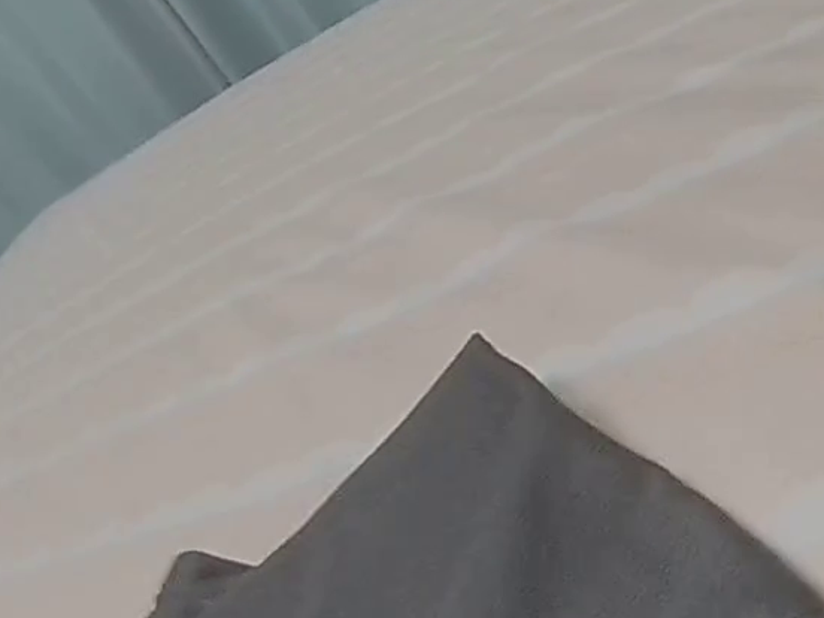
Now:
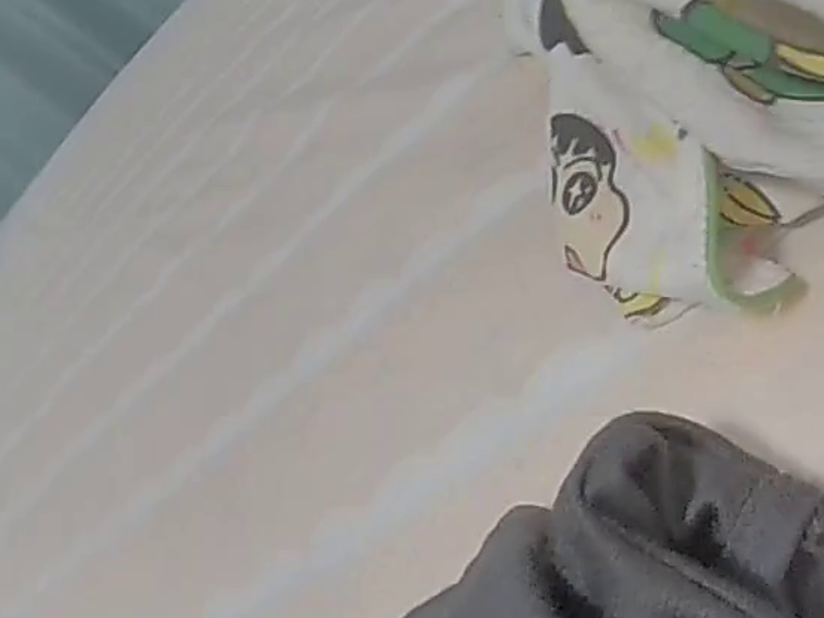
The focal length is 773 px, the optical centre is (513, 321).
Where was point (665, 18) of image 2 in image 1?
out of view
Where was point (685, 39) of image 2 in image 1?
out of view
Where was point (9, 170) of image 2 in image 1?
[93, 145]
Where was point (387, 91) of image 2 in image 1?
[622, 249]
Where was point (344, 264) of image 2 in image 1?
hidden
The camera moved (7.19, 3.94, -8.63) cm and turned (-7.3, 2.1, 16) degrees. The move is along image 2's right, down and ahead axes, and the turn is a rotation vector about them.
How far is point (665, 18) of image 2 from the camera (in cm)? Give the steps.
In image 1: out of view, so can't triangulate
Depth ≈ 14.4 cm
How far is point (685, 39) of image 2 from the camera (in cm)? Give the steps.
In image 1: out of view, so can't triangulate
Depth ≈ 14.4 cm
